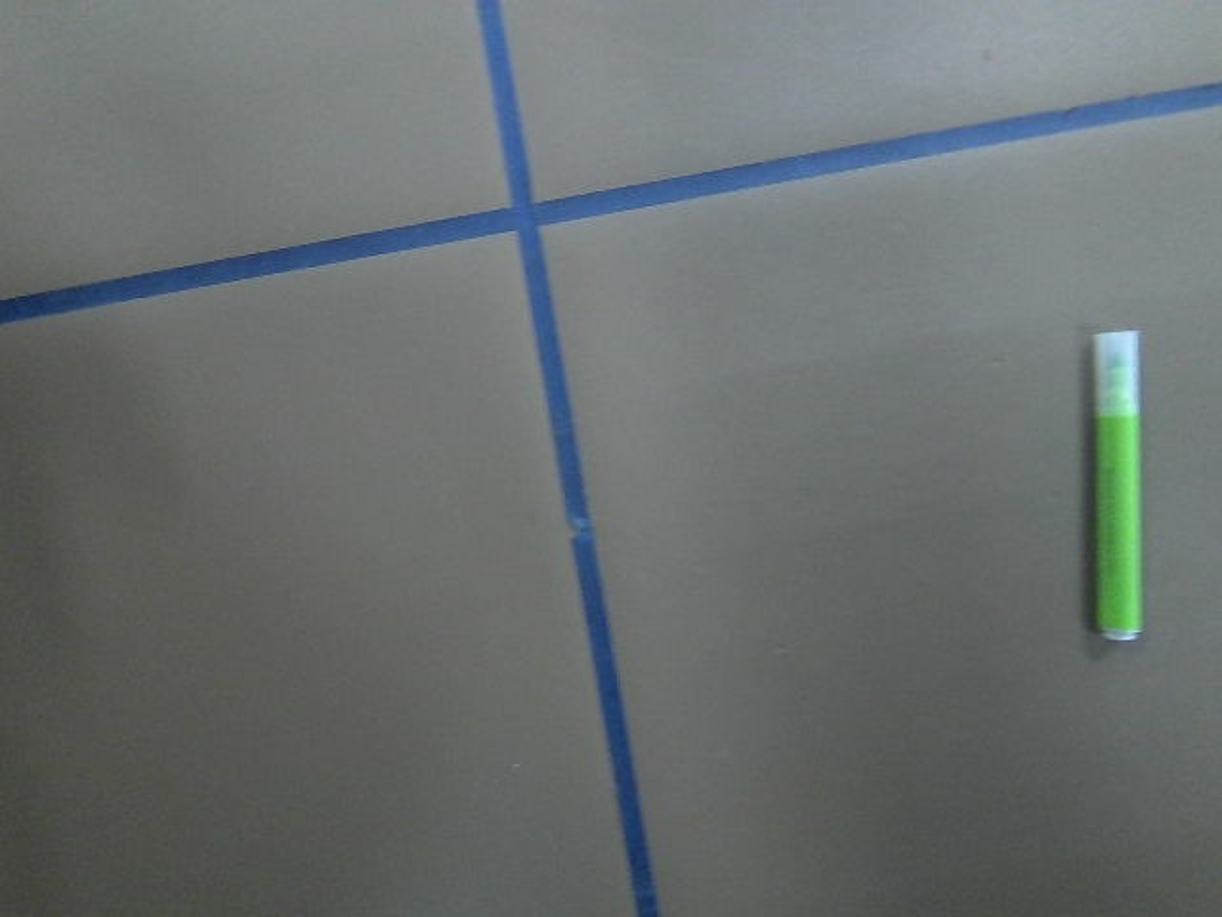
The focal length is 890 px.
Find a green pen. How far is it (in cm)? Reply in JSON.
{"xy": [1117, 371], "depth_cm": 38.4}
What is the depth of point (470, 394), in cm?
38.3
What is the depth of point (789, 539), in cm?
38.8
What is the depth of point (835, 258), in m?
0.382
